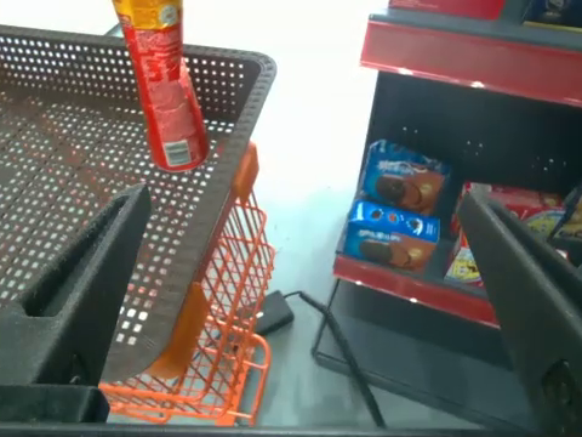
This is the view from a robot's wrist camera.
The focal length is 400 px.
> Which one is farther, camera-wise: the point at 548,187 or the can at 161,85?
the point at 548,187
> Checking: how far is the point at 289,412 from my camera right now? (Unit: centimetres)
approx. 105.2 cm
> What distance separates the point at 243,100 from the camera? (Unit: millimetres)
approx. 466 mm
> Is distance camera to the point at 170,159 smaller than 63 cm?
yes
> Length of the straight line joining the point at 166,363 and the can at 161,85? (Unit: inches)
approx. 9.0 in
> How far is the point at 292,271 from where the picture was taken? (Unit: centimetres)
approx. 132.0 cm
